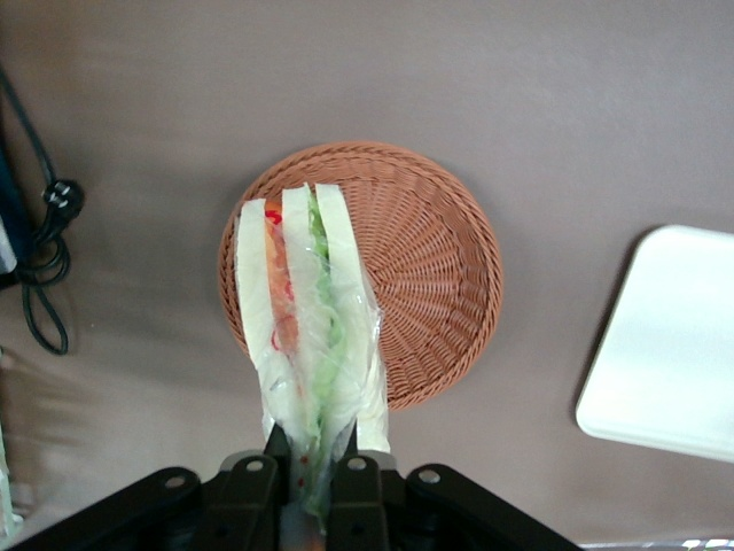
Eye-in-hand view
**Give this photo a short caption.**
Gripper holding a wrapped sandwich over a basket

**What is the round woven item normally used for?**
It is normally used for holding or serving things such as bread or fruit.

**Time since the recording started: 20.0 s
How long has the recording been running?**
20.0 seconds

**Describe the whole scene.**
A black gripper holds a sandwich in clear wrapping above a round reddish-brown wicker basket on a plain greyish surface. A white object with rounded corners lies to the right, and a black cable with a plug is on the left.

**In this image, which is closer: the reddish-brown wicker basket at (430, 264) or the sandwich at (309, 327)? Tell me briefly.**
The nearer one is the sandwich.

